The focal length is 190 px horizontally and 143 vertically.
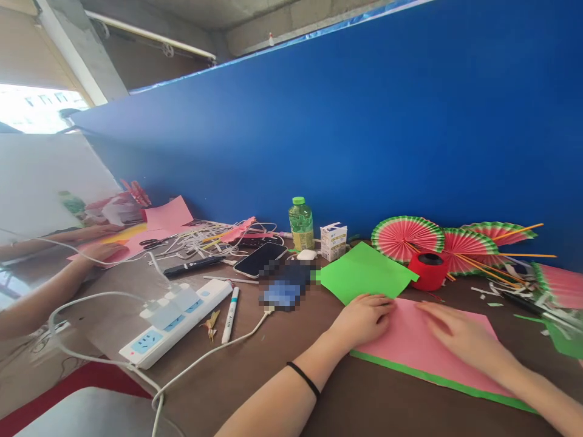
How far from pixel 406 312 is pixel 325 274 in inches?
6.94

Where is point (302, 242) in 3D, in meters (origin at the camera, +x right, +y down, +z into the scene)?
(0.033, 0.091, 0.540)

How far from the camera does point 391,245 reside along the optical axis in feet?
1.447

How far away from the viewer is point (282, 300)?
390 millimetres

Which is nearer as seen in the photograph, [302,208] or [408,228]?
[408,228]

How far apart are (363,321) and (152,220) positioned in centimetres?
90.6

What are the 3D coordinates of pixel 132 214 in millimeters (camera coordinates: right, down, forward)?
(-719, -21, 938)

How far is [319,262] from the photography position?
53.1 centimetres

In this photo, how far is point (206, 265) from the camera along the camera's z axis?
1.770ft

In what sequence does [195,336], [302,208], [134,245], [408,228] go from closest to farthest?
[195,336], [408,228], [302,208], [134,245]

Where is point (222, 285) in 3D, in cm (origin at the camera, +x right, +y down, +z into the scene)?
(-14.8, 19.5, 43.1)

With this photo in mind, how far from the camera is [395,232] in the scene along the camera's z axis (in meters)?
0.432

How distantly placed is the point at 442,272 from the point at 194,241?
27.49 inches

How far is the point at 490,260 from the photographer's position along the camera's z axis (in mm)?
383

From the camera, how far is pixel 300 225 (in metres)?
0.505

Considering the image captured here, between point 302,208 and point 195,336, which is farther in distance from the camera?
point 302,208

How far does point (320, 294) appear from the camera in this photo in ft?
1.354

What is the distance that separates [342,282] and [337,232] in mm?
143

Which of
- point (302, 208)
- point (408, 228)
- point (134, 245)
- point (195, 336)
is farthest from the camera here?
point (134, 245)

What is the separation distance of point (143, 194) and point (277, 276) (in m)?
0.726

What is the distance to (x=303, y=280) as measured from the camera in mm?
467

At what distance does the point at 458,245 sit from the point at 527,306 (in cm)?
16.7
